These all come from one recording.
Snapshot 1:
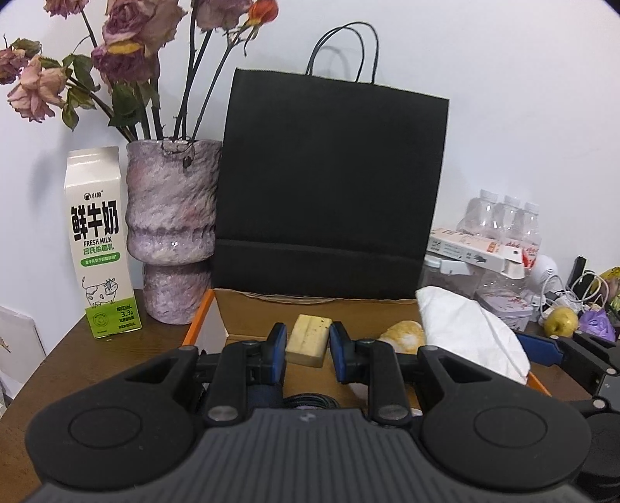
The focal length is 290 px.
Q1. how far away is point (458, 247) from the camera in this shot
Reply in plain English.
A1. From the viewpoint of this photo, point (458, 247) is 34.6 cm away.

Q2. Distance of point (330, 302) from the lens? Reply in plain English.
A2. The camera is separated from point (330, 302) by 34.0 cm.

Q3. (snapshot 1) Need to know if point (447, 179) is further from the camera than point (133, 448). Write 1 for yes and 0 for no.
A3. 1

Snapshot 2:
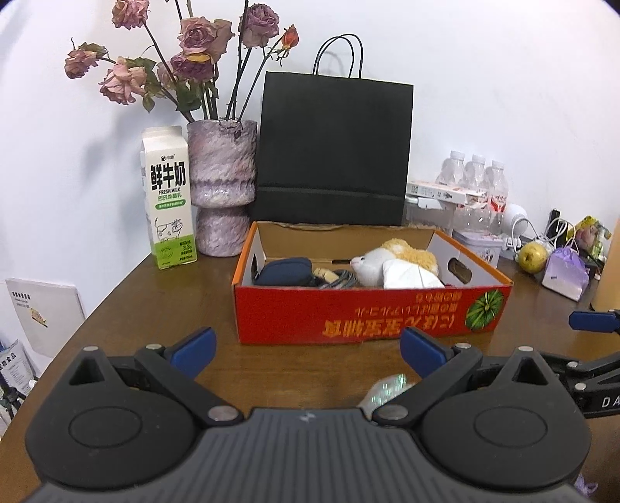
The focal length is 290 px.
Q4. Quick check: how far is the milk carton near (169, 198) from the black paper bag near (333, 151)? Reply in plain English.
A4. The actual distance between the milk carton near (169, 198) and the black paper bag near (333, 151) is close to 27.4 cm.

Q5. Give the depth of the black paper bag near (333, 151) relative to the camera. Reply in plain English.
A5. Relative to the camera, the black paper bag near (333, 151) sits at a depth of 44.8 cm.

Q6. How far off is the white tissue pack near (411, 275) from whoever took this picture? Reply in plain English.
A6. Relative to the camera, the white tissue pack near (411, 275) sits at a depth of 36.0 cm.

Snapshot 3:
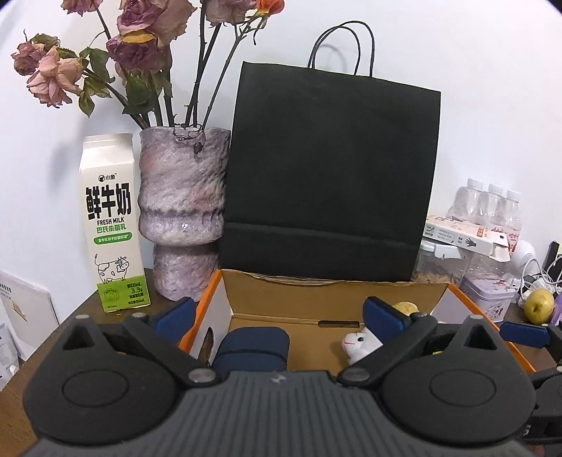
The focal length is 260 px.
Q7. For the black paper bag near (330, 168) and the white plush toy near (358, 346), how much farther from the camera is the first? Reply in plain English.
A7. Subtracting the depth of the white plush toy near (358, 346) from that of the black paper bag near (330, 168) gives 5.0 cm.

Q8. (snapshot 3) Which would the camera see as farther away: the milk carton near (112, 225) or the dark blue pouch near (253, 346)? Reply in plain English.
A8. As for the milk carton near (112, 225) and the dark blue pouch near (253, 346), the farther away is the milk carton.

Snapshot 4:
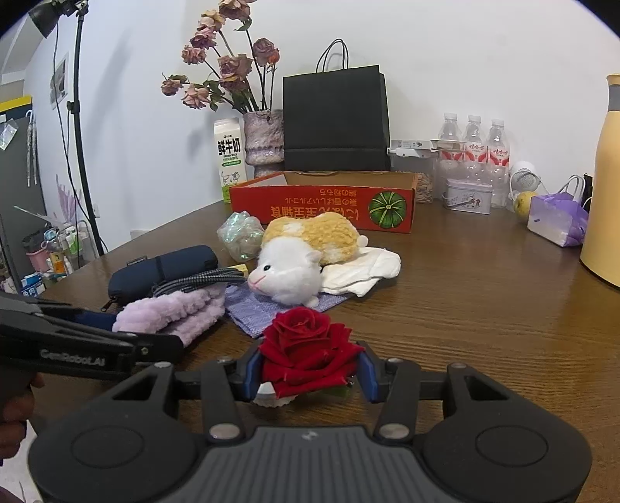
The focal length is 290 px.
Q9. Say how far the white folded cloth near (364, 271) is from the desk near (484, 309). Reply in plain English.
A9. The straight-line distance between the white folded cloth near (364, 271) and the desk near (484, 309) is 12.3 cm.

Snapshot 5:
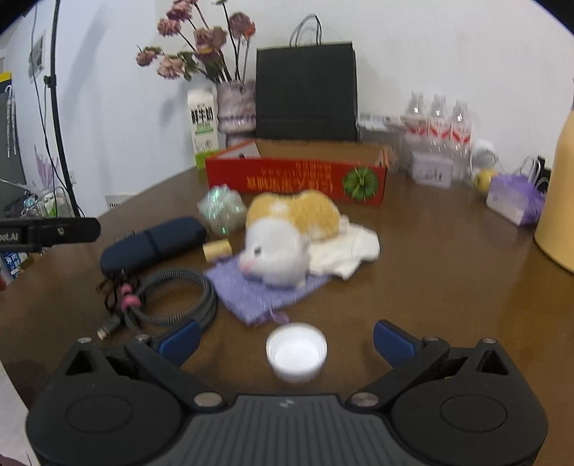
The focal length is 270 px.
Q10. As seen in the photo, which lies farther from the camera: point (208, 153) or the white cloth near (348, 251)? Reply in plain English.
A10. From the camera's viewpoint, the farther of point (208, 153) and the white cloth near (348, 251) is point (208, 153).

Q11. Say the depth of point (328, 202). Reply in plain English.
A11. The camera's distance to point (328, 202) comes out to 28.5 cm.

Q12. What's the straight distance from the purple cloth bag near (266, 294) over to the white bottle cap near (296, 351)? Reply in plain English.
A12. The vector from the purple cloth bag near (266, 294) to the white bottle cap near (296, 351) has a length of 7.4 cm.

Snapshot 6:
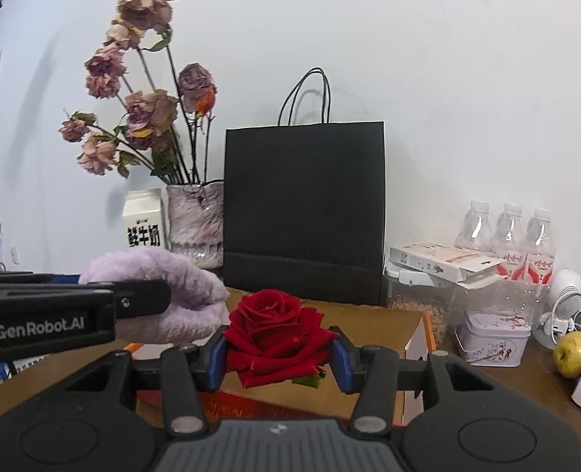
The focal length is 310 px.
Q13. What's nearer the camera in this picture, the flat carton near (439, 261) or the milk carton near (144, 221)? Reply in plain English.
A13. From the camera's viewpoint, the closer of the flat carton near (439, 261) and the milk carton near (144, 221) is the flat carton.

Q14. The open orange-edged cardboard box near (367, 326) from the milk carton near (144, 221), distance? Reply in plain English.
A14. Straight-line distance, the open orange-edged cardboard box near (367, 326) to the milk carton near (144, 221): 40.3 cm.

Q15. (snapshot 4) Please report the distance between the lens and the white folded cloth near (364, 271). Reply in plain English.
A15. The camera is separated from the white folded cloth near (364, 271) by 27.2 cm.

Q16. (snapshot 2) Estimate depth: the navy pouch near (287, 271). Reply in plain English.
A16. The distance between the lens and the navy pouch near (287, 271) is 34.0 cm.

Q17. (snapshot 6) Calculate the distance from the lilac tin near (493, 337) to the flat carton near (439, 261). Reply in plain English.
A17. The Euclidean distance from the lilac tin near (493, 337) to the flat carton near (439, 261) measures 14.0 cm.

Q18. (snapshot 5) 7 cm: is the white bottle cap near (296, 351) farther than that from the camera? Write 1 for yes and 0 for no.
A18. 1

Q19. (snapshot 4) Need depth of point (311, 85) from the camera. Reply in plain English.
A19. Looking through the camera, point (311, 85) is about 57.5 cm away.

